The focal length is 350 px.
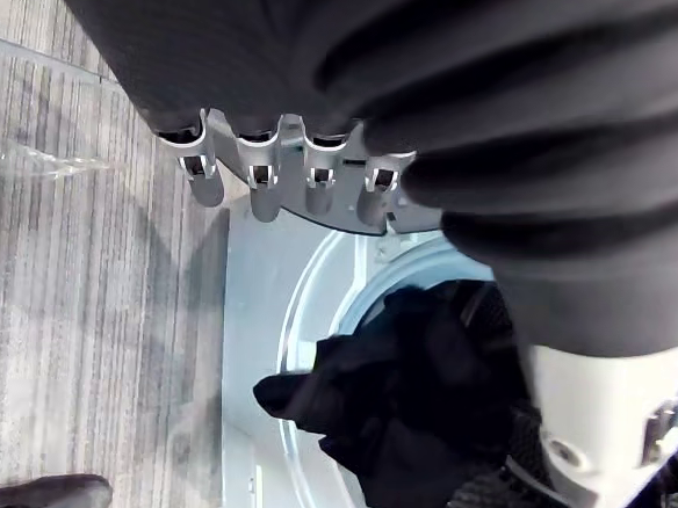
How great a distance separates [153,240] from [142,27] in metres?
0.58

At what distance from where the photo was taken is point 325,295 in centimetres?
44.2

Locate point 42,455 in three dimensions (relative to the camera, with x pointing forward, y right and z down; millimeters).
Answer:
(461, -403, 273)

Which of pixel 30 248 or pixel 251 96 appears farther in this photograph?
pixel 30 248

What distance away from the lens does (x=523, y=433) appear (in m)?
0.32

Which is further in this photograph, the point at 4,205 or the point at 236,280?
the point at 236,280

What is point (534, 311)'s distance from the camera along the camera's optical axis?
0.201 feet

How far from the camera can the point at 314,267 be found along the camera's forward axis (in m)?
0.45

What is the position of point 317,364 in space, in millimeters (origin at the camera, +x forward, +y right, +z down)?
(385, -24, 123)

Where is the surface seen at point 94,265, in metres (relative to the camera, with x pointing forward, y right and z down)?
(0.516, -0.363, 0.017)

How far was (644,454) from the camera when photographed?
0.09 metres

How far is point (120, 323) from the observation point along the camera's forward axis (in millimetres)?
533

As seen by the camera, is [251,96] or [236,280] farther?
[236,280]

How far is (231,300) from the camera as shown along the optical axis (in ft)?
1.99

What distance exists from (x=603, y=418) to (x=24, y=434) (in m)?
0.64

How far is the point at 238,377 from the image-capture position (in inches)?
22.40

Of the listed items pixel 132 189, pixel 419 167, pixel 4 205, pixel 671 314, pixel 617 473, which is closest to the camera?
pixel 671 314

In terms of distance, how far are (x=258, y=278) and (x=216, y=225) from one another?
0.17 m

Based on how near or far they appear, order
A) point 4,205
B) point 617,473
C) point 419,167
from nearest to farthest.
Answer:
point 419,167, point 617,473, point 4,205

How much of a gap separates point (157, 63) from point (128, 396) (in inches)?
23.90

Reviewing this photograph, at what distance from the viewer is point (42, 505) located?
0.44 m

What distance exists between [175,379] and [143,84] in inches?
24.15

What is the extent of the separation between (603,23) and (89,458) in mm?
683
